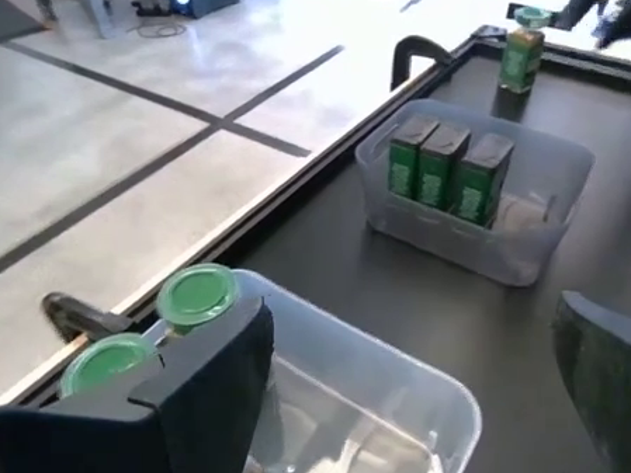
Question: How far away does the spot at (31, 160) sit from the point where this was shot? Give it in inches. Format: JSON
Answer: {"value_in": 85.7}

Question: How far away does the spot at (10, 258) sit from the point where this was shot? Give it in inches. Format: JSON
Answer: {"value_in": 67.7}

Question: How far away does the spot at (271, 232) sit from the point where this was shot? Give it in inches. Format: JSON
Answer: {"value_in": 18.9}

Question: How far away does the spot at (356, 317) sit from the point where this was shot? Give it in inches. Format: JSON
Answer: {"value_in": 15.5}

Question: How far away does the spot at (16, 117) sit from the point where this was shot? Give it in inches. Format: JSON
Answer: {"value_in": 97.9}

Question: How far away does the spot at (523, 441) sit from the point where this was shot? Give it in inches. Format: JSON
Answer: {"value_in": 12.0}

